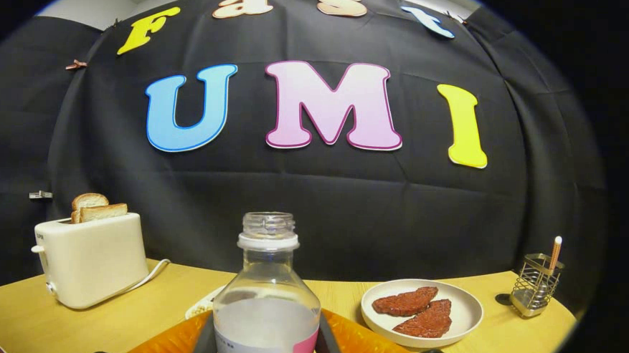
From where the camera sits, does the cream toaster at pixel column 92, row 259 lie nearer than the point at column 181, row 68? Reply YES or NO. YES
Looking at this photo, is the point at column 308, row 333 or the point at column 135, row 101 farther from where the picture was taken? the point at column 135, row 101
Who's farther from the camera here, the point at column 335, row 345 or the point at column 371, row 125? the point at column 371, row 125
